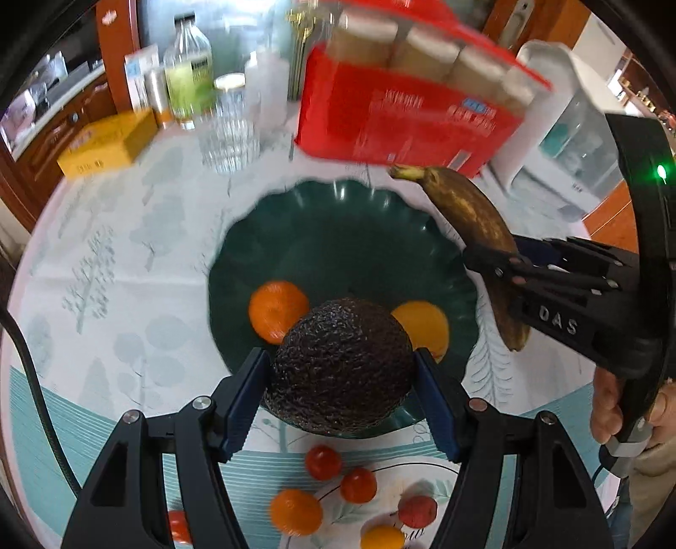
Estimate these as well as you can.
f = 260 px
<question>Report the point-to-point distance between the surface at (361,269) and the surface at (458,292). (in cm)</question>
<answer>9.8</answer>
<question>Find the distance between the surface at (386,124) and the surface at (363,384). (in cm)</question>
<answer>27.0</answer>
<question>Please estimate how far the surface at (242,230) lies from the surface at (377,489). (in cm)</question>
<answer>24.8</answer>
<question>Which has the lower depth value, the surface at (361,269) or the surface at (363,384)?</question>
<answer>surface at (363,384)</answer>
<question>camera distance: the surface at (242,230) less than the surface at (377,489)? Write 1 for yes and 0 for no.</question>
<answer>0</answer>
